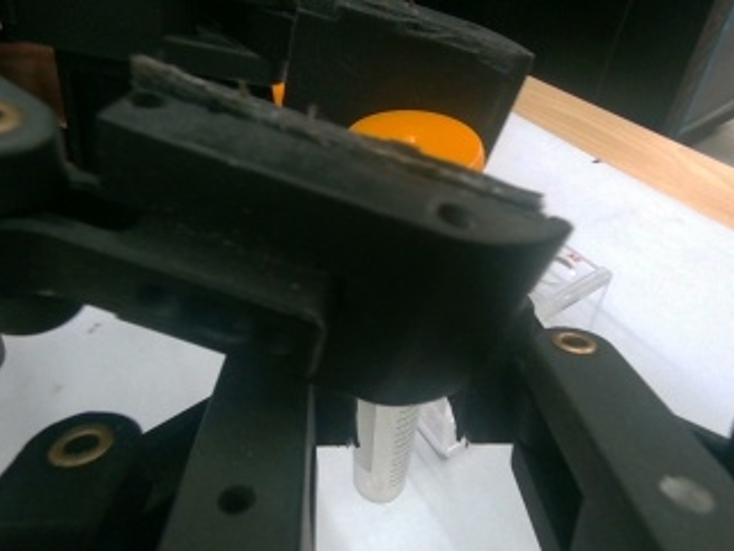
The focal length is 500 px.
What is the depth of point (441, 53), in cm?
7.5
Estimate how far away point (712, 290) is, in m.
0.280
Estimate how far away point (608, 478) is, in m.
0.059
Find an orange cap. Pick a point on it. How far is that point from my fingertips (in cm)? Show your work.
Where the fingertips would meet: at (396, 304), depth ≈ 11.2 cm
Orange cap: at (430, 132), depth ≈ 8.0 cm
Ahead = object depth − fingertip depth = 8.0 − 11.2 = -3.2 cm
Right of the fingertips ≈ 0.3 cm
Down from the fingertips ≈ -3.0 cm
Straight-line distance = √(ahead² + right² + down²) = √((-3.2)² + 0.3² + (-3.0)²) = 4.4 cm
